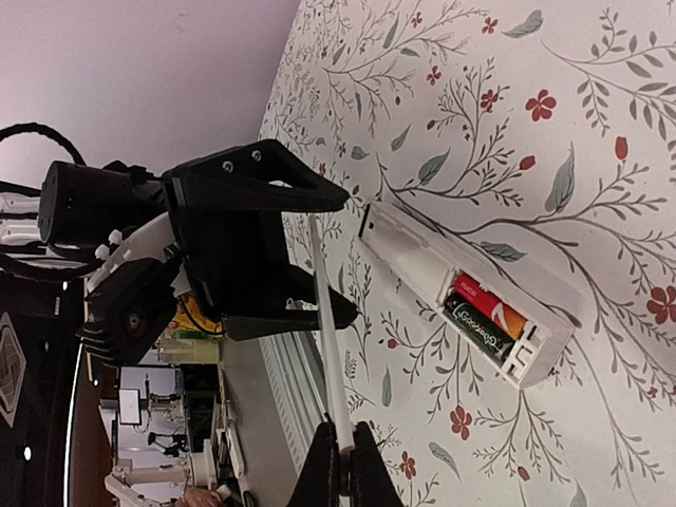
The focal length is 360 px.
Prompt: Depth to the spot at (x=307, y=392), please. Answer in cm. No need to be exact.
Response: It's roughly 36 cm from the lens.

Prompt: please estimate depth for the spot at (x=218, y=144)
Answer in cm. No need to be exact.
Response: About 70 cm.

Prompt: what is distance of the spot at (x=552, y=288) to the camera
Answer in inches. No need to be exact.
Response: Looks like 5 in.

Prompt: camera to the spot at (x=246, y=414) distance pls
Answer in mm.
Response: Around 606 mm.

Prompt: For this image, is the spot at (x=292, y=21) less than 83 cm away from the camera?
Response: yes

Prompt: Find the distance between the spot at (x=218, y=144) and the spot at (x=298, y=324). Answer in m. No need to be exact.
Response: Around 0.62 m.

